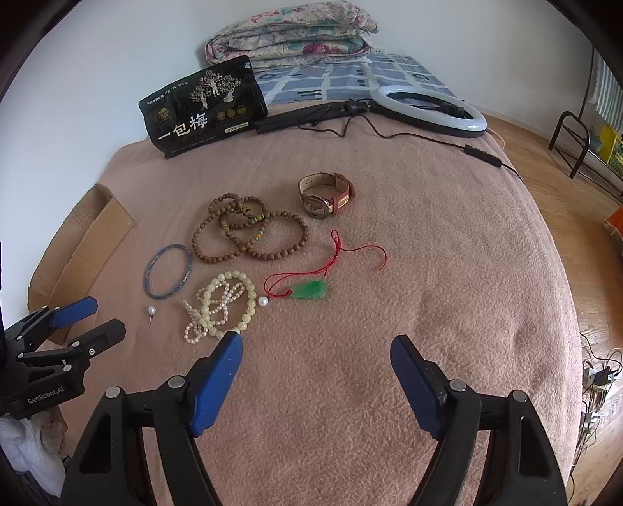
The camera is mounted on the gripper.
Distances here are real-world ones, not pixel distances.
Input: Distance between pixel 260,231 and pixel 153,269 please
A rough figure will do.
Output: 14 centimeters
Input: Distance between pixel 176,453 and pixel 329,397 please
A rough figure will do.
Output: 14 centimeters
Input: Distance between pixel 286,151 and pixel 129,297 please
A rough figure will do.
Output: 30 centimeters
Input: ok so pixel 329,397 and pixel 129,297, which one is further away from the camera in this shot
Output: Pixel 129,297
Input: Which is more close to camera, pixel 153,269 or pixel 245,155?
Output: Pixel 153,269
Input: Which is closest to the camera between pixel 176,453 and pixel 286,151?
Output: Pixel 176,453
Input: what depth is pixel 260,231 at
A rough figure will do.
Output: 24 centimeters
